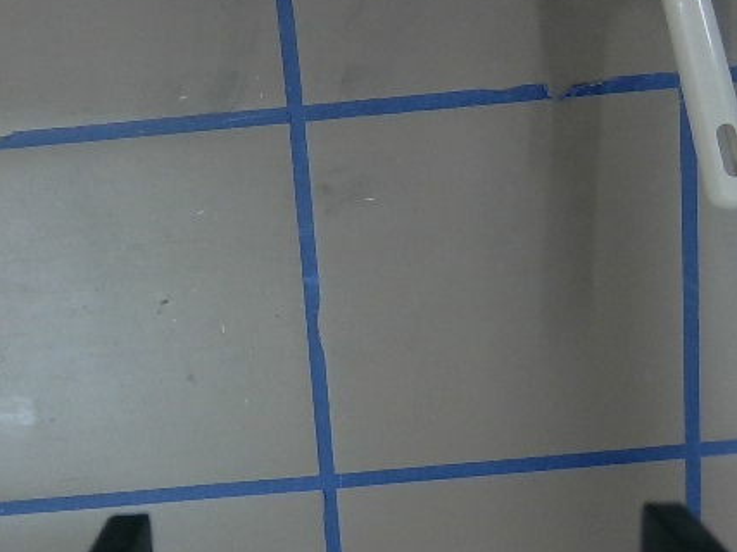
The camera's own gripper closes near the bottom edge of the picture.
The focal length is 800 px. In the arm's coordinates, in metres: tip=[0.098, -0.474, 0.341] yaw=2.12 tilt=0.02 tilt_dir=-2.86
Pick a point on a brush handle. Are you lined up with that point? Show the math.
Brush handle: at (720, 142)
Where the gripper would land: (353, 284)
Gap right in the image ≈ 0.190 m
Gap up in the image ≈ 0.081 m
Image right, in the arm's axes = (cos(yaw), sin(yaw)) = (cos(2.12), sin(2.12)) = (-0.522, 0.853)
Image up, in the arm's axes = (-sin(yaw), cos(yaw)) = (-0.853, -0.522)
Move = gap right × image right + gap up × image up = 0.190 × (-0.522, 0.853) + 0.081 × (-0.853, -0.522) = (-0.168, 0.120) m
Target = tip + move = (0.098, -0.474) + (-0.168, 0.120) = (-0.070, -0.354) m
Length of the move = √((-0.168)² + 0.120²) = 0.206 m
Lined up (within 0.02 m)? 0.206 ≥ 0.02, so no
